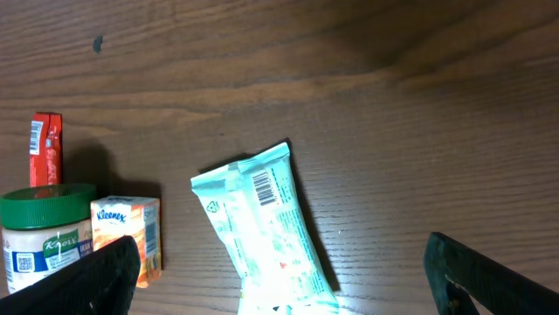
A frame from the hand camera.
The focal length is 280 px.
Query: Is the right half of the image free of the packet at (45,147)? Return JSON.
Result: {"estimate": "yes"}
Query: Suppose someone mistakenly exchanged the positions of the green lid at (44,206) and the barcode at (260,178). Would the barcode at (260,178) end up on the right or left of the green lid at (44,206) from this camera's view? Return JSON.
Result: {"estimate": "left"}
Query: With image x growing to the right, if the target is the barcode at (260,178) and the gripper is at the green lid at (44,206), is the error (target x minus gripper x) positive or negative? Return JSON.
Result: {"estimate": "positive"}
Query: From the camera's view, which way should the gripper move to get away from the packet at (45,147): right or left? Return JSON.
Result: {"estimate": "right"}
